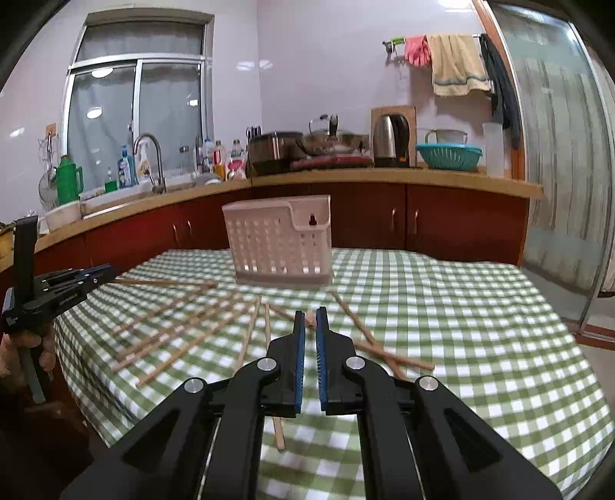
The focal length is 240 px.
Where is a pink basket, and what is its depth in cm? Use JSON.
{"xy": [276, 247], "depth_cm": 38.4}
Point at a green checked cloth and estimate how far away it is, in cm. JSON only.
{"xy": [498, 346], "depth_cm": 20.3}
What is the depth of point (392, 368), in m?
0.212
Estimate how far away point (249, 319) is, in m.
0.322
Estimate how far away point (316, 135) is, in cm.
92.3
